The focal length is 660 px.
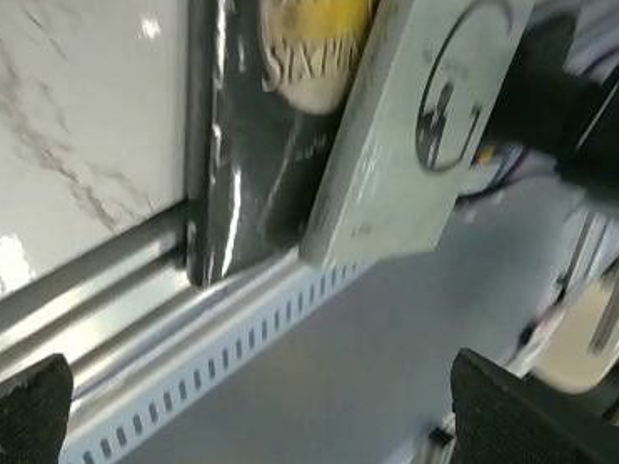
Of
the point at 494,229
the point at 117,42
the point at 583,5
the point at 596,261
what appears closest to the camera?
the point at 117,42

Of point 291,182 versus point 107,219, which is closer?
point 107,219

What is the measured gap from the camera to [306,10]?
0.944 feet

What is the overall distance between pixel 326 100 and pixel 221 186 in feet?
0.233

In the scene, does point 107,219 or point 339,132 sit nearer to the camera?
point 107,219

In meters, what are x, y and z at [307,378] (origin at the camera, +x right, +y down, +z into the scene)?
(-0.002, 0.110, 0.486)

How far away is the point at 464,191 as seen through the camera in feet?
1.780

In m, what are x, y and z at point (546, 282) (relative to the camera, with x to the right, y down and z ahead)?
(0.321, 0.070, 0.910)

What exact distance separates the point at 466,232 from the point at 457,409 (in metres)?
0.468

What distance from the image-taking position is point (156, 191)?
293 mm

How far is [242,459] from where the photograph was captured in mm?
463

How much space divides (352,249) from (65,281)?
155mm

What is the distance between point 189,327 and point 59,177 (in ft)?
0.415

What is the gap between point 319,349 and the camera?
0.477 m

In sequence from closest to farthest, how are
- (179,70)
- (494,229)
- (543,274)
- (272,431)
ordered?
(179,70) < (272,431) < (494,229) < (543,274)

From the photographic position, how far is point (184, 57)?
0.273 m

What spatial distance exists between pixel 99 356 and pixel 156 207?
78 mm

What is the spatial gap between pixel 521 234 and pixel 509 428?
642mm

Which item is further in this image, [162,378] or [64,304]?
[162,378]

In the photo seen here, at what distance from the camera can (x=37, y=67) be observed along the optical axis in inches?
8.85

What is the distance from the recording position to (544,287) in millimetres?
912

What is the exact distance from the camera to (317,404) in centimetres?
52.2

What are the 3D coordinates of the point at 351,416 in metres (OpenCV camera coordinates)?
(0.037, 0.167, 0.588)
